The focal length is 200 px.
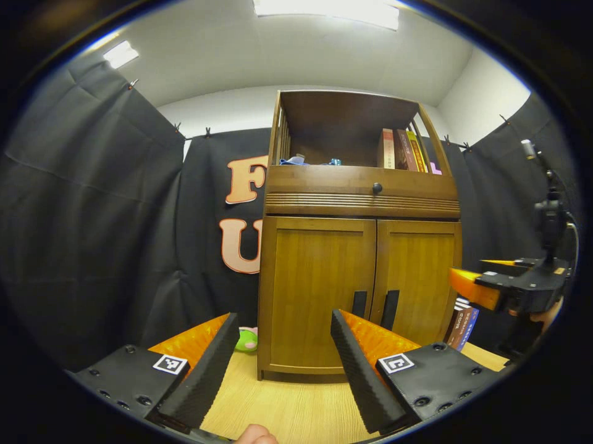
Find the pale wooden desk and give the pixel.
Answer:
(284,410)

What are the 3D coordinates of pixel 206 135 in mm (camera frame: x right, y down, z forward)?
(-692, -775, 1298)

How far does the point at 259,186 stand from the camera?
111.0 centimetres

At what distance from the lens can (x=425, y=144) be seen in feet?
3.619

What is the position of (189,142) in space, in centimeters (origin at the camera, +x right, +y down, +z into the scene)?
(-84.9, -74.0, 130.0)

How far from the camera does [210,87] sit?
1.866 metres

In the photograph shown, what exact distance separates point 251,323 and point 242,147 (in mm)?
1299

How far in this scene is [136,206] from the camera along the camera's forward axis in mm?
759

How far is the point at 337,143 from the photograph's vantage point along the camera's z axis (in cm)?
100.2

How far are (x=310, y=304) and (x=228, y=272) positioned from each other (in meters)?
0.766

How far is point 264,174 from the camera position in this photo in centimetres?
112.4

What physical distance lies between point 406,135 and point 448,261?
60.8cm

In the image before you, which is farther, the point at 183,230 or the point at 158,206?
the point at 183,230

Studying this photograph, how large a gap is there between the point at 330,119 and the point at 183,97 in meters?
2.556

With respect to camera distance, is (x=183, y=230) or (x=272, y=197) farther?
(x=183, y=230)

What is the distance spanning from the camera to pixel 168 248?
38.67 inches

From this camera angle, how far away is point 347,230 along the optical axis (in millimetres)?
491

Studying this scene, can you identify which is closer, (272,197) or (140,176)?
(272,197)
